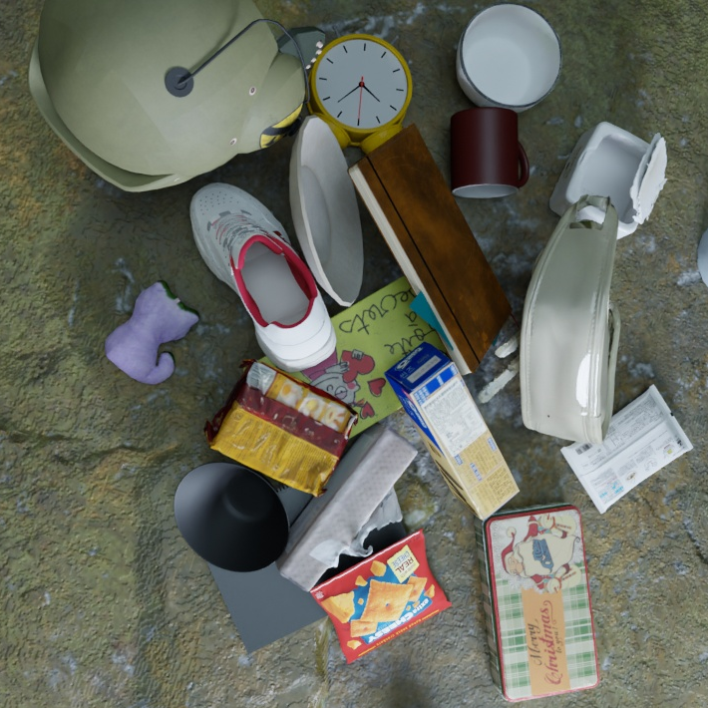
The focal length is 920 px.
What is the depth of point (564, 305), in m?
0.884
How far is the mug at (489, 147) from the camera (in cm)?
100.6
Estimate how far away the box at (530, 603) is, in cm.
100.8
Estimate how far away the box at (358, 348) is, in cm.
96.7
